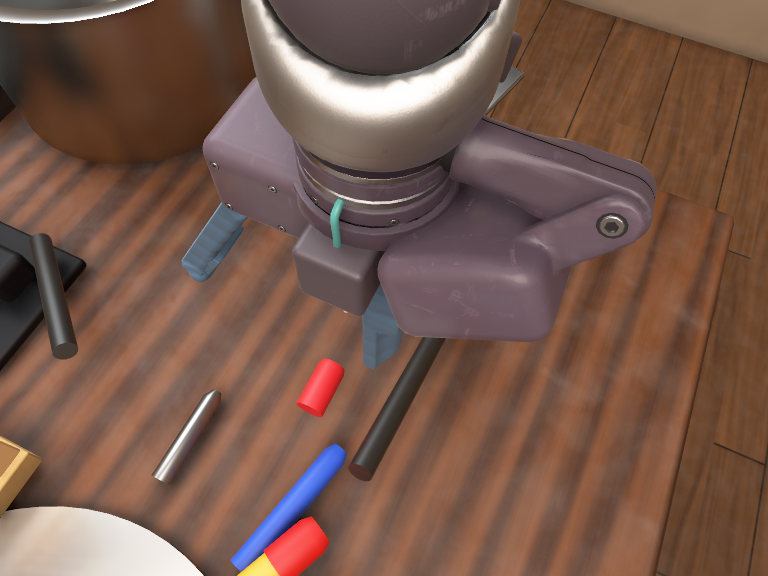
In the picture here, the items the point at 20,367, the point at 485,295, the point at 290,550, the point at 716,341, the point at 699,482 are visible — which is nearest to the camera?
the point at 485,295

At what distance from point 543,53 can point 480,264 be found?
2045mm

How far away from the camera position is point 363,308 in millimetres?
251

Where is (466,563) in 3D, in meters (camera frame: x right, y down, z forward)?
(0.078, 0.260, 0.554)

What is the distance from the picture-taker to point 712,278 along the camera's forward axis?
2.318 feet

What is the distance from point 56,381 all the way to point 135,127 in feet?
1.011

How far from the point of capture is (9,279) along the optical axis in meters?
0.630

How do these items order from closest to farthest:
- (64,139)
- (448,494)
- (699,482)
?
(448,494)
(64,139)
(699,482)

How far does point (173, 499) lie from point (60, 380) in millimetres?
185

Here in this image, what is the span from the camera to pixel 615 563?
0.557 metres

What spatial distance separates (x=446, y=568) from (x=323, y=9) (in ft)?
1.746

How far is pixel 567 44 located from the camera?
203.7 centimetres

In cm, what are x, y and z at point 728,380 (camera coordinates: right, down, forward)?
(86.3, 23.2, 147.3)

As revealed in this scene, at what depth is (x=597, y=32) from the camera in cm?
207.0

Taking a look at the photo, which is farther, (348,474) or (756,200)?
(756,200)

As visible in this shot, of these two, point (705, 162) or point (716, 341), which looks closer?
point (716, 341)

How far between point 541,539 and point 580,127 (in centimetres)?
156.6

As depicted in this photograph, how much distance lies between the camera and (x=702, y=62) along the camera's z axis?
201.1 cm

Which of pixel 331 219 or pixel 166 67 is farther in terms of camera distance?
pixel 166 67

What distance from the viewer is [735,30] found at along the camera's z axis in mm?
1975

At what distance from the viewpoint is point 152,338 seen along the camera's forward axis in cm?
65.4

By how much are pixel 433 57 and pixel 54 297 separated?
552 mm

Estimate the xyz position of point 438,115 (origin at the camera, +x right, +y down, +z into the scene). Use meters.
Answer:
(0.015, -0.049, 0.166)
